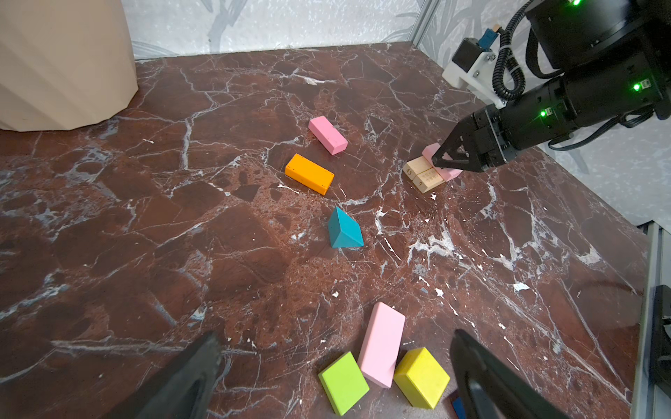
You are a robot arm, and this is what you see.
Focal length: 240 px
Quick one: fingertip distance to the orange bar at (309, 174) (centimeters)? Roughly is fine. Leave out the unit.
23
How far do you have to raise or lower the gripper, in its own frame, to point straight at the yellow cube at (421, 377) (centimeters)? Roughly is fine.
down by 12
Find the gripper-frame vertical offset from the pointing axis to the pink bar at (381, 345). Give it in centimeters. Roughly is fine.
down by 11
In this image, is the lime cube at (343, 382) less than 6 centimeters from the tips of the fingers? (Y/N)
N
Sighting down the gripper, is the teal wedge within 2 centimeters of that line? (Y/N)
N
How far ahead of the fingertips is the yellow cube at (421, 377), measured along the gripper's pointing direction (centimeters)? Roughly is fine. Leave out the unit.
5
How far must I push the gripper forward so the fingertips line up with the pink bar at (381, 345) (centimeters)? Roughly is fine. Leave out the unit.
8
